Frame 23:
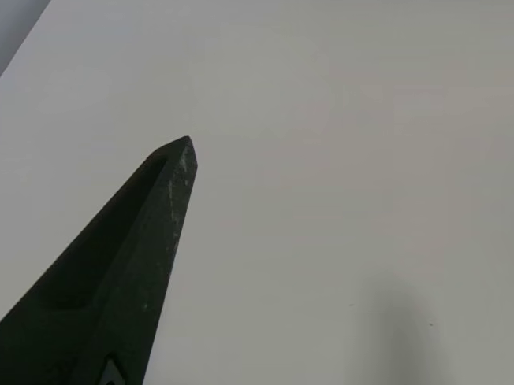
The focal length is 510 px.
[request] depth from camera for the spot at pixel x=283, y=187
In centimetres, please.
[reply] 25.6
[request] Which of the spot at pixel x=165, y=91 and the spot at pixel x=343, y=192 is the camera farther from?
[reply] spot at pixel x=165, y=91
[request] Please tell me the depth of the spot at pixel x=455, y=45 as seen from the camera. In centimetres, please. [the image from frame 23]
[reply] 30.2
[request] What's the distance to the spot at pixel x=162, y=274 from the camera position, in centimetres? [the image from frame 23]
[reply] 10.7
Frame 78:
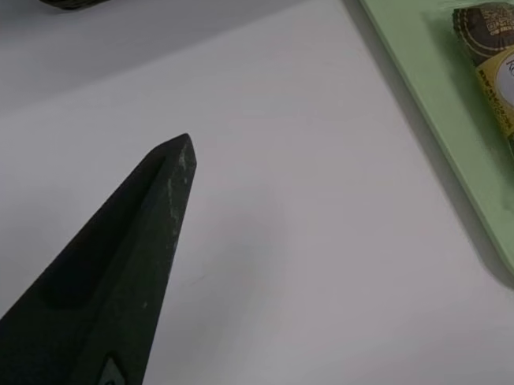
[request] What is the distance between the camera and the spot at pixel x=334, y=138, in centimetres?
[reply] 28.6
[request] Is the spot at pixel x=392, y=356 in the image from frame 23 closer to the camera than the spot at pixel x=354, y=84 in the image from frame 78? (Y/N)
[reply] Y
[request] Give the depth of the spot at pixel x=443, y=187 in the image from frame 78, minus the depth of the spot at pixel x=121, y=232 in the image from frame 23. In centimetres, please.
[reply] 17.8
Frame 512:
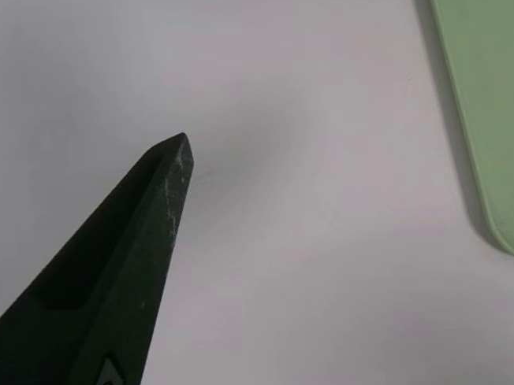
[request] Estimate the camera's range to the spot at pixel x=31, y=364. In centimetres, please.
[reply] 7.2
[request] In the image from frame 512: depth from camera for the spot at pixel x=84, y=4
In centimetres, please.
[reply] 31.0
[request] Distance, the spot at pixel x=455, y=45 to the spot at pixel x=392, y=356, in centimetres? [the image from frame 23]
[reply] 20.6
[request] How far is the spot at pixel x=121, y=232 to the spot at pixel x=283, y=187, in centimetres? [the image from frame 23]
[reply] 16.6
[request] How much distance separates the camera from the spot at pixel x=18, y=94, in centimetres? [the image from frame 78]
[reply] 31.1
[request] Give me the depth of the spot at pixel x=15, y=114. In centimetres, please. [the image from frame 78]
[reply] 30.7
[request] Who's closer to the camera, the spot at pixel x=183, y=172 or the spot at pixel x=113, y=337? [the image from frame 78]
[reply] spot at pixel x=113, y=337
